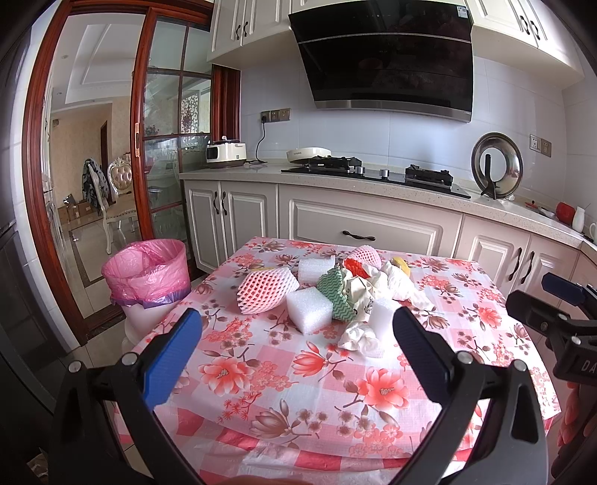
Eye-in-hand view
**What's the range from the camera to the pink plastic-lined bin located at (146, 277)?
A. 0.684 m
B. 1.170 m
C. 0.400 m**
C

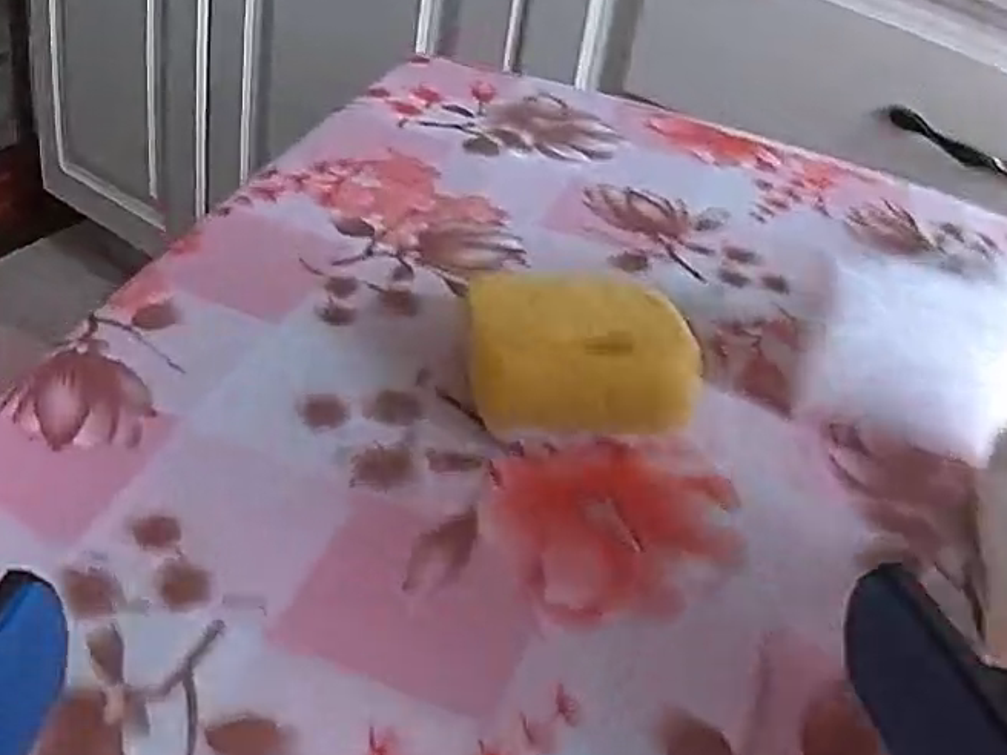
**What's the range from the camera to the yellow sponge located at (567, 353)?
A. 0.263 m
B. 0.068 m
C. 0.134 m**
A

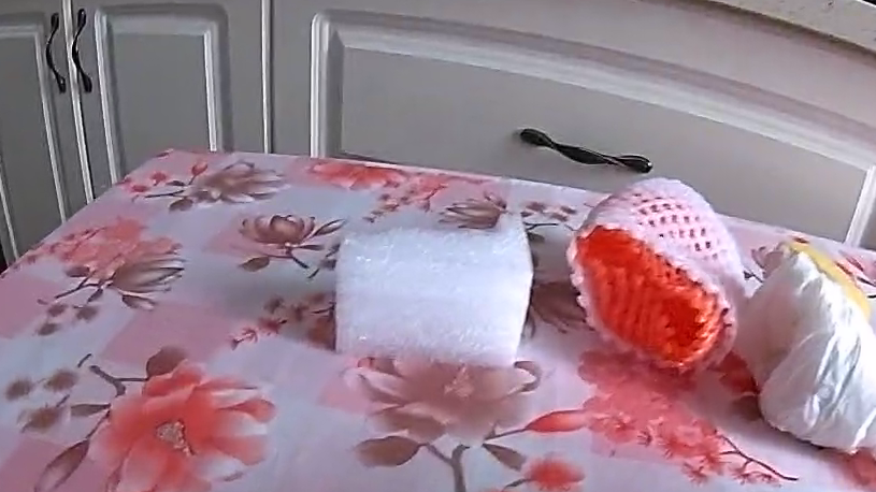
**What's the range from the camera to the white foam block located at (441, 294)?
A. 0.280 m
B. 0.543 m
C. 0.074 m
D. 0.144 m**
A

